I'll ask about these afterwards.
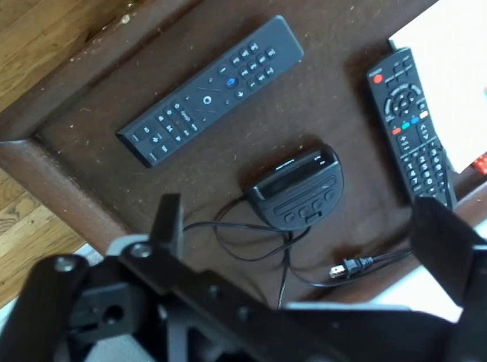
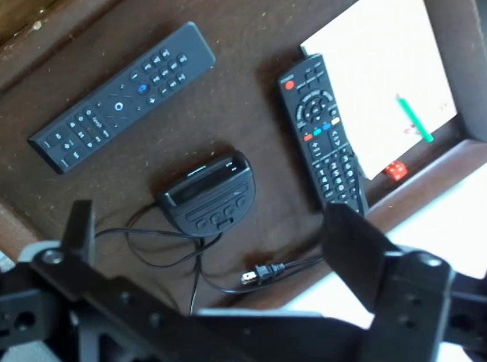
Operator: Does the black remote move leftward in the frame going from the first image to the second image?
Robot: Yes.
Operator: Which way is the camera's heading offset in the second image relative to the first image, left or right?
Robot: Right.
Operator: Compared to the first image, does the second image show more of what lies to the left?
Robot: No.
